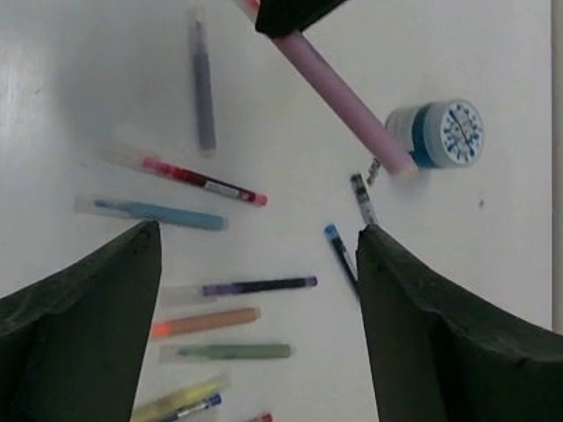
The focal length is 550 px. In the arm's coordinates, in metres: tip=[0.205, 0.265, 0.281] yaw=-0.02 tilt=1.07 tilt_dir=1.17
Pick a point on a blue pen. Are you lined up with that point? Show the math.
Blue pen: at (215, 399)
Going straight down, the gripper lands at: (53, 217)
Gap right in the image: about 0.125 m
Gap up in the image: about -0.143 m
Image right, in the arm's axes = (cos(yaw), sin(yaw)) = (cos(-0.02), sin(-0.02)) = (1.000, -0.020)
Image up, in the arm's axes = (-sin(yaw), cos(yaw)) = (0.020, 1.000)
Move = gap right * image right + gap up * image up = 0.125 * (1.000, -0.020) + (-0.143) * (0.020, 1.000) = (0.122, -0.145) m
Goal = tip + move = (0.205, 0.265) + (0.122, -0.145) = (0.327, 0.120) m
Distance to move = sqrt(0.122^2 + (-0.145)^2) = 0.189 m
Lined up (within 0.02 m)? 0.189 >= 0.02, so no
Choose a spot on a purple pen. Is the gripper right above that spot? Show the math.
Purple pen: at (291, 283)
Going straight down, the gripper lands at: (53, 217)
Gap right in the image: about 0.195 m
Gap up in the image: about -0.057 m
Image right, in the arm's axes = (cos(yaw), sin(yaw)) = (cos(-0.02), sin(-0.02)) = (1.000, -0.020)
Image up, in the arm's axes = (-sin(yaw), cos(yaw)) = (0.020, 1.000)
Move = gap right * image right + gap up * image up = 0.195 * (1.000, -0.020) + (-0.057) * (0.020, 1.000) = (0.194, -0.061) m
Goal = tip + move = (0.205, 0.265) + (0.194, -0.061) = (0.399, 0.204) m
Distance to move = sqrt(0.194^2 + (-0.061)^2) = 0.203 m
Lined up (within 0.02 m)? 0.203 >= 0.02, so no
